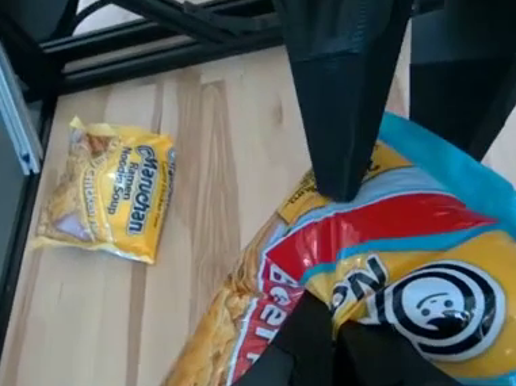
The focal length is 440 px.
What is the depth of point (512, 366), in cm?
7.6
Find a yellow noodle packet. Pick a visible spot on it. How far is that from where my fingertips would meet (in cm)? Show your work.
Where the fingertips would meet: at (320, 311), depth: about 10.9 cm
Yellow noodle packet: at (103, 213), depth: about 39.2 cm
Forward = object depth - fingertip depth = 39.2 - 10.9 = 28.3 cm
Right of the fingertips: about -16.7 cm
Down from the fingertips: about -3.9 cm
Distance = sqrt(forward^2 + right^2 + down^2) = sqrt(28.3^2 + (-16.7)^2 + (-3.9)^2) = 33.1 cm
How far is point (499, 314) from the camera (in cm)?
7.8
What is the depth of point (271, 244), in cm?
11.1
